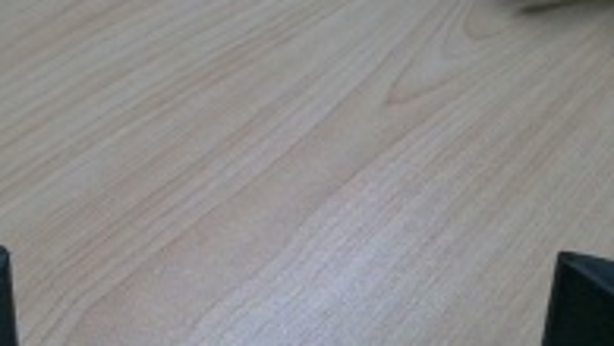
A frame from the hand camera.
(1) Estimate the depth separation of the point at (432, 95) relative to the point at (55, 344).
A) 0.13 m B) 0.07 m C) 0.04 m D) 0.24 m
Solution: B) 0.07 m
(2) Going by depth from the camera, is the point at (470, 1) the nearer one relative to the point at (55, 246)?
A) No B) Yes
Solution: A) No
(3) Depth check: is the point at (29, 29) in front of the point at (7, 234) from the camera's point of view?
A) No B) Yes
Solution: A) No
(4) what is distance of the point at (612, 127) to the camera
A) 0.20 m B) 0.10 m
Solution: A) 0.20 m
(5) how far apart the point at (432, 95) and the point at (55, 246)
A) 0.12 m B) 0.08 m C) 0.06 m D) 0.04 m
Solution: A) 0.12 m
